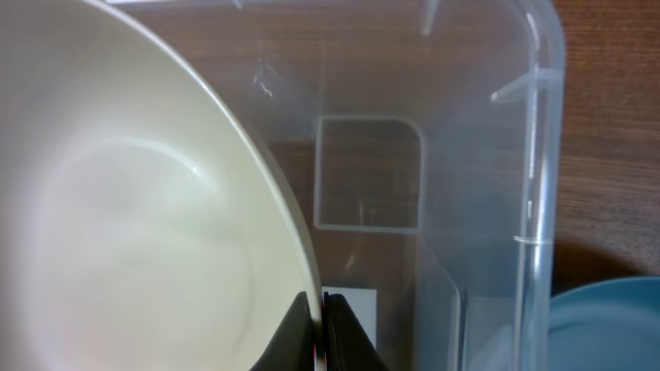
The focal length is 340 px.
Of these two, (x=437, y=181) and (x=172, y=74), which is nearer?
(x=172, y=74)

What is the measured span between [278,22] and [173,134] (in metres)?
0.14

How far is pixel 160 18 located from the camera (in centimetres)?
24.8

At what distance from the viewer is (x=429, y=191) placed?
0.718 ft

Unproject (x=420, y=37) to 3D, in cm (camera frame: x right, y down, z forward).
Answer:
(6.2, -9.7, 22.0)

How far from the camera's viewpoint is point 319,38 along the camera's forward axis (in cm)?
23.0

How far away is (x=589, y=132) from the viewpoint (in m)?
0.20

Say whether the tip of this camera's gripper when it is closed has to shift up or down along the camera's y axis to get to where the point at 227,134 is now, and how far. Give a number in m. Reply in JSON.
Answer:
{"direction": "up", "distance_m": 0.053}

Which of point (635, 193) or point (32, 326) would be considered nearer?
point (32, 326)

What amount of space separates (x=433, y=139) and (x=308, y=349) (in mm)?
179

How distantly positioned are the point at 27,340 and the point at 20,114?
0.329ft

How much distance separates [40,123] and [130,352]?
0.350 ft

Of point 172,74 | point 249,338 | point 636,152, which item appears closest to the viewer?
point 172,74

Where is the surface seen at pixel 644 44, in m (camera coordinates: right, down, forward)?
(0.191, -0.084, 0.201)

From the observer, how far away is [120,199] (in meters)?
0.14

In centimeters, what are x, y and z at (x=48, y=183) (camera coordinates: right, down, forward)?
(-12.0, 0.0, 14.3)

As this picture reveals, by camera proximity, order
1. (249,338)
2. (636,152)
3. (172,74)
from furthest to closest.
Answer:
(636,152) > (249,338) > (172,74)

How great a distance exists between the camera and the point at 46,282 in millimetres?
151

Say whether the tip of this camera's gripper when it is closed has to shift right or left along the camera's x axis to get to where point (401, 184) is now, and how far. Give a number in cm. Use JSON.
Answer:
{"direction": "right", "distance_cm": 4.9}

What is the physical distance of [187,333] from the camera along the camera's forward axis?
0.15 meters

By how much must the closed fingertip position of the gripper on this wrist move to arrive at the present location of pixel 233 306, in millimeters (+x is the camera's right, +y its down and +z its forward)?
(-39, 17, 47)

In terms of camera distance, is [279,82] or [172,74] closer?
[172,74]

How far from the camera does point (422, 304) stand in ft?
0.72

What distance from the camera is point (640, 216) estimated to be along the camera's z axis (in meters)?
0.20

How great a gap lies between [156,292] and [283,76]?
0.16 meters

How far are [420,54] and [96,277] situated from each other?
0.22 metres

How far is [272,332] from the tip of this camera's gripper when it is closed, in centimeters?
5.3
